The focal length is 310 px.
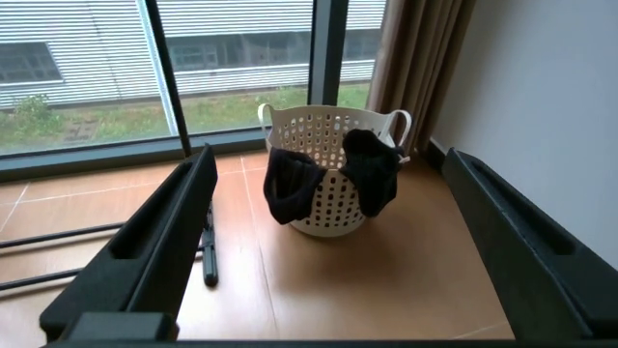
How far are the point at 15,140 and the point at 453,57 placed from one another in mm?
1671

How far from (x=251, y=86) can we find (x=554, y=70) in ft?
3.462

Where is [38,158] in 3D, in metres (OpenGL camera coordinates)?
(-1.023, 0.064, -1.175)

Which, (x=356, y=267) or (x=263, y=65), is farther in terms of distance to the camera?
(x=263, y=65)

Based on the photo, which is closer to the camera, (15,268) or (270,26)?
(15,268)

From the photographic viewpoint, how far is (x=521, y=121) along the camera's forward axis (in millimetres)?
1014

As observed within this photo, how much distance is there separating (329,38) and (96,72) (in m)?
0.866

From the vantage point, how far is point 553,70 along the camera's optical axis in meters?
0.891

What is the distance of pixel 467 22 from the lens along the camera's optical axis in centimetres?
109.4

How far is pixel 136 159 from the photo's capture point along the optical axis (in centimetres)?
123.3

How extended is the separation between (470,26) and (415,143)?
0.494 metres

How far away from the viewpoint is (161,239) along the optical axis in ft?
0.403

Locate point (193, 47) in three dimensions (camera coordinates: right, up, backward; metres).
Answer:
(-0.434, 0.485, -1.189)

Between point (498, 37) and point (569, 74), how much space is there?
270 mm

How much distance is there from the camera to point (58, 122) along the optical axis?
1.164 meters

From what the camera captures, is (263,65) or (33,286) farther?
(263,65)

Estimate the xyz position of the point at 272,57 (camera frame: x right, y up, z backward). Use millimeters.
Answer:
(-144, 490, -1305)

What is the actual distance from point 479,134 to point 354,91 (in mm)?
555

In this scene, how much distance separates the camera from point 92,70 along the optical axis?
3.664 feet

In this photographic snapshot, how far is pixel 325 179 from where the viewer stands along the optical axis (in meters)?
0.768

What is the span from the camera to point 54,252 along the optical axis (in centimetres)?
88.2
